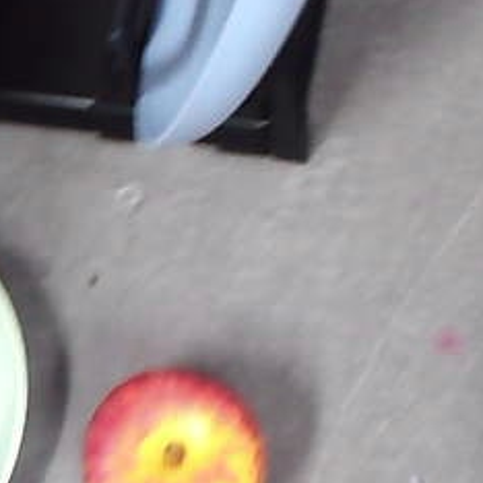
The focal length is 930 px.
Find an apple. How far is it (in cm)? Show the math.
Position in the image: (174, 442)
Edges: (83, 463), (265, 463)
Apparent size = 265 - 83 = 182 px
Actual size ≈ 6.6 cm
Depth = focal length * actual size / apparent size = 930 * 6.6 / 182 = 33.7 cm
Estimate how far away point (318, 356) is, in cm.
39.8
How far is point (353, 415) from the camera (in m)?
0.388
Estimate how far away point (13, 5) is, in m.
0.466
